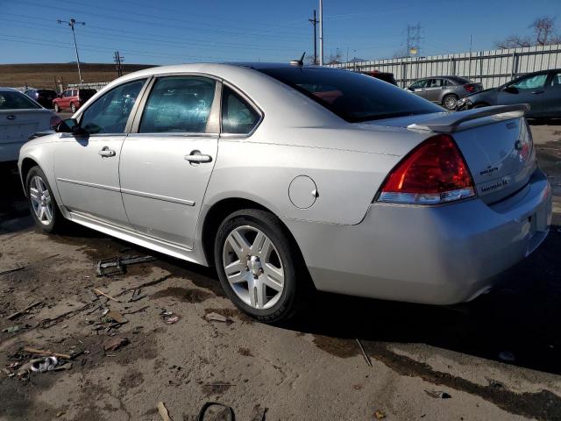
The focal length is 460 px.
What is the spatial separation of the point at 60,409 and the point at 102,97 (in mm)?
2798

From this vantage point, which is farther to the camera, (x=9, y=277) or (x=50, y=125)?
(x=50, y=125)

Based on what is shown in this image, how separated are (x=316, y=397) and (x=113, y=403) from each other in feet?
3.31

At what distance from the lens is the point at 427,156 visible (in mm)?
2172

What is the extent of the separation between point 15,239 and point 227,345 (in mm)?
3310

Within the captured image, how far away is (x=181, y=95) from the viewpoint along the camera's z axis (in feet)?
10.9

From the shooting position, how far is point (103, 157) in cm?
374

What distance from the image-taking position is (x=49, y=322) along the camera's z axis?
3100 mm

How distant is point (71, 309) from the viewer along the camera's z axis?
10.7ft

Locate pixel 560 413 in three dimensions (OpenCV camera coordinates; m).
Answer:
(1.26, 0.92, 2.08)

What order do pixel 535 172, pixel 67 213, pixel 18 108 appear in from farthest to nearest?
1. pixel 18 108
2. pixel 67 213
3. pixel 535 172

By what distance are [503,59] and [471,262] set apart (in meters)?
26.0

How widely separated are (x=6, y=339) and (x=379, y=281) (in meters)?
2.34

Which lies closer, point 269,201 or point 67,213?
point 269,201

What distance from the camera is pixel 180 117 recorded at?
3271mm

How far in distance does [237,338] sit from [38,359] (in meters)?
1.16

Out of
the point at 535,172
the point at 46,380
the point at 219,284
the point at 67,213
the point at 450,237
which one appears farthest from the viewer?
the point at 67,213

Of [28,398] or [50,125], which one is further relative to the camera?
[50,125]

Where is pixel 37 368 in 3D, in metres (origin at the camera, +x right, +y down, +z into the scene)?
(-1.37, 0.89, 2.59)

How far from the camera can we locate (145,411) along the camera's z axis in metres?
2.22

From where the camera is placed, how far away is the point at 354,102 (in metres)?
2.91

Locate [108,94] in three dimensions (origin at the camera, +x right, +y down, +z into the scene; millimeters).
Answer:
(-1531, -1032, 4098)

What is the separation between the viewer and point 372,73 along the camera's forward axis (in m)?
14.1
